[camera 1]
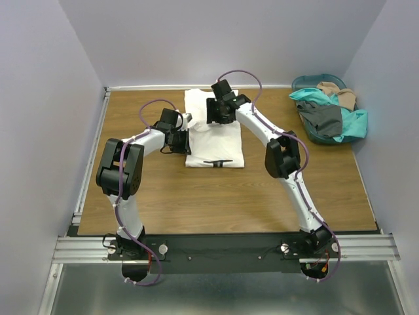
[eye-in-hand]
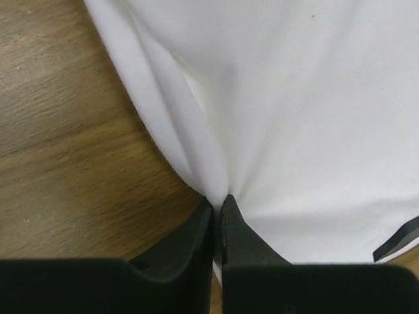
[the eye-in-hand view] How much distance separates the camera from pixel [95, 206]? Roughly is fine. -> 5 in.
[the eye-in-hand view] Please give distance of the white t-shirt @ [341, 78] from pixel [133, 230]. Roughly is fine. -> 4 in.
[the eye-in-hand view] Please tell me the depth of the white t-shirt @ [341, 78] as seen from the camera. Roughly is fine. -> 6 in.
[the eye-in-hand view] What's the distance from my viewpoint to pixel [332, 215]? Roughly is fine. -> 6 in.
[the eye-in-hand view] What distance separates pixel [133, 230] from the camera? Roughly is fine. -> 6 in.
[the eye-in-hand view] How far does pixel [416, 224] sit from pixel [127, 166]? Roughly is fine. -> 7 in.
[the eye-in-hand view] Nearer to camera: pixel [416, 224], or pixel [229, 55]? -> Pixel [229, 55].
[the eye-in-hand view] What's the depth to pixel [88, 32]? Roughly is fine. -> 5 in.
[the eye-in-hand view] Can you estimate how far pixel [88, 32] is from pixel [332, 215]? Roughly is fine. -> 5 in.
